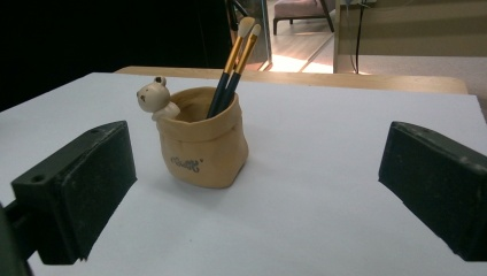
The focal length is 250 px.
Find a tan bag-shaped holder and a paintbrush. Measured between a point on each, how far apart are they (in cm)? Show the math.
Tan bag-shaped holder: at (203, 144), depth ≈ 20.7 cm
Paintbrush: at (246, 24), depth ≈ 22.8 cm
Gap in the image plane ≈ 11.5 cm
Depth gap = 22.8 − 20.7 = 2.1 cm
Straight-line distance = √(gap in the image plane² + depth gap²) = √(11.5² + 2.1²) = 11.7 cm
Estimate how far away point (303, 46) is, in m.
2.75
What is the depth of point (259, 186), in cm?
23.2
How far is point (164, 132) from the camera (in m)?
0.22
